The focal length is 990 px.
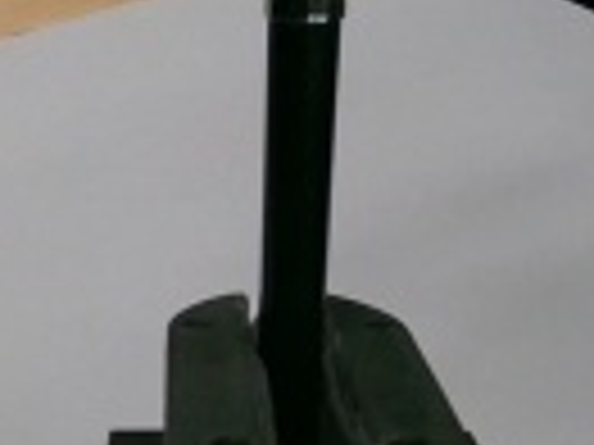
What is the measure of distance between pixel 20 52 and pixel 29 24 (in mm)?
73

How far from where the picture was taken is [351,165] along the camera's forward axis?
41.4 cm

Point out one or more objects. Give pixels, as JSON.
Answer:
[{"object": "stick", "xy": [297, 188]}]

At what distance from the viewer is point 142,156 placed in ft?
1.312

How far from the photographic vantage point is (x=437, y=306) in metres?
0.349

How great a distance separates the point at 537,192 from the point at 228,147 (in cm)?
12.6

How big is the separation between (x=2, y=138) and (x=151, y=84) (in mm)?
78

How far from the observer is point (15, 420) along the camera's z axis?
0.281m

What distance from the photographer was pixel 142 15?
50.0 cm

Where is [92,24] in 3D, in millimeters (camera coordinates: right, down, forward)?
(-102, -97, 488)

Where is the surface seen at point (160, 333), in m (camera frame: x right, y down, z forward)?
(-0.045, 0.037, 0.319)

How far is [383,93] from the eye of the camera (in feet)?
1.529

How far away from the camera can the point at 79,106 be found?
1.396 ft

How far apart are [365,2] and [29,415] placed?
330 millimetres

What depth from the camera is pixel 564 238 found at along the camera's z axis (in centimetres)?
39.2
